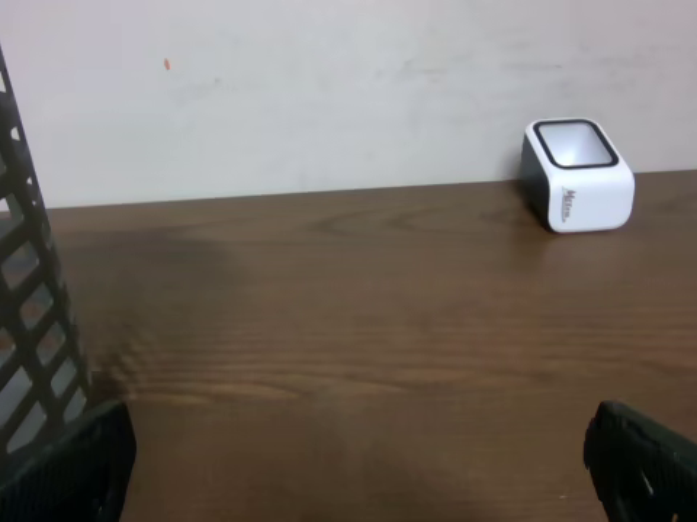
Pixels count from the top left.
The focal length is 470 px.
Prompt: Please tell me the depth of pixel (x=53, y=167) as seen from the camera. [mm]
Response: The depth is 568 millimeters.

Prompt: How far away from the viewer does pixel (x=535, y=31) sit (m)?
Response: Maybe 0.516 meters.

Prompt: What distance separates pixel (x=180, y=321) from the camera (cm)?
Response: Pixel (x=180, y=321) sits about 39.5 centimeters away.

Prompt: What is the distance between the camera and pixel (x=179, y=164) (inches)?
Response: The depth is 22.6 inches.

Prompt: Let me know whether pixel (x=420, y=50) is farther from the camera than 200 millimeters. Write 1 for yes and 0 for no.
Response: 1

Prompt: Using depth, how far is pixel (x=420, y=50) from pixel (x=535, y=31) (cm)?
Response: Roughly 12.9 centimeters in a straight line.

